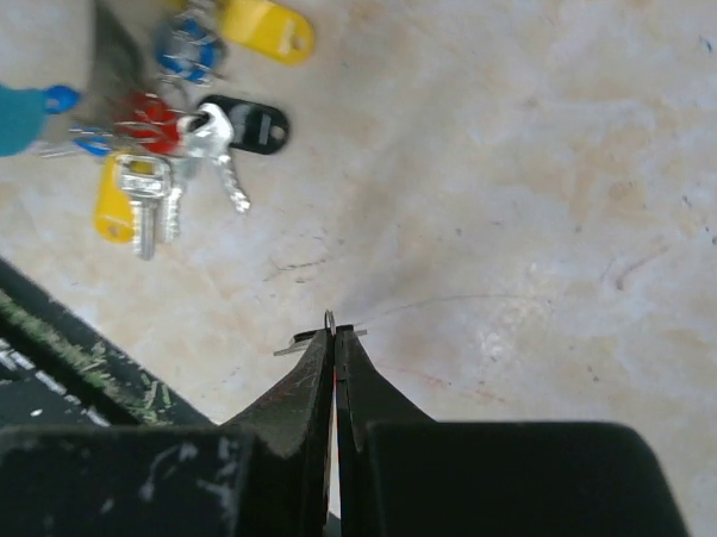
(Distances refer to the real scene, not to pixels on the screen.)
Measure the straight-line distance from the spot at pixel <357, 212> to the spot at pixel <72, 123>. Reply in plain English.
Straight line: 15.3 centimetres.
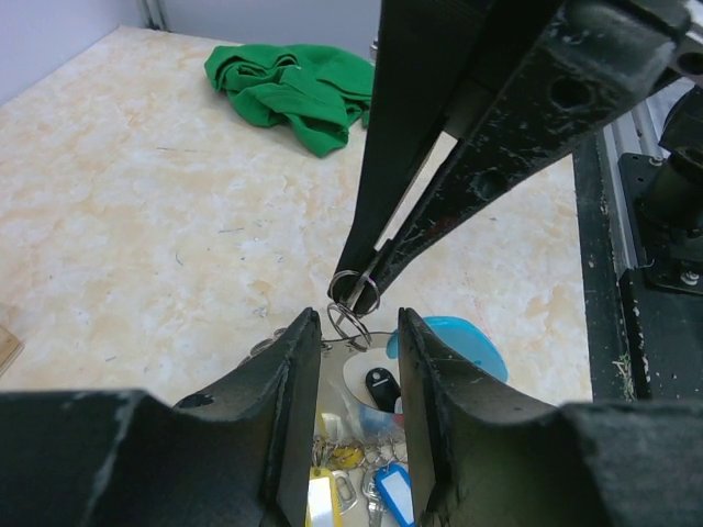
Measure the straight-line distance from the spot at pixel <75, 171> to the spot at pixel <599, 354>. Reply in plain English.
Straight line: 55.0 centimetres.
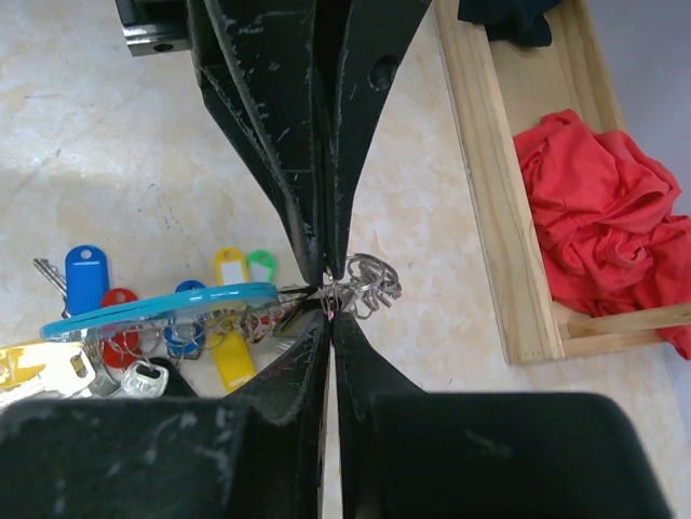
Measure the straight-line distance from the spot at pixel <549, 337> to the spot at pixel <622, 152>. Reply in plain English.
Straight line: 21.8 centimetres.
